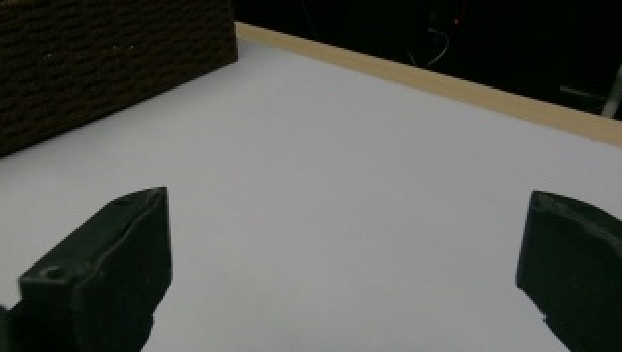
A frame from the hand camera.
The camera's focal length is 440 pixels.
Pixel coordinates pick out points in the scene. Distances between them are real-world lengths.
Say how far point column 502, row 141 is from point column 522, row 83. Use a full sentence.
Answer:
The actual distance between point column 502, row 141 and point column 522, row 83 is close to 56.2 inches.
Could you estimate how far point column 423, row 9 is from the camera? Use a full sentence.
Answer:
The estimated depth of point column 423, row 9 from the camera is 63.8 inches.
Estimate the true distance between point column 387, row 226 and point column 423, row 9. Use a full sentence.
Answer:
A straight line from point column 387, row 226 to point column 423, row 9 would be 59.6 inches long.
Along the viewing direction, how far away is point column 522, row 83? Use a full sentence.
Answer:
The photo places point column 522, row 83 at a depth of 64.2 inches.
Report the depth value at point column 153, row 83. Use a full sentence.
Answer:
Point column 153, row 83 has a depth from the camera of 18.6 inches.
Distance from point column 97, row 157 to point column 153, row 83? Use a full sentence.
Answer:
Measured in 3D, the distance from point column 153, row 83 to point column 97, row 157 is 4.8 inches.
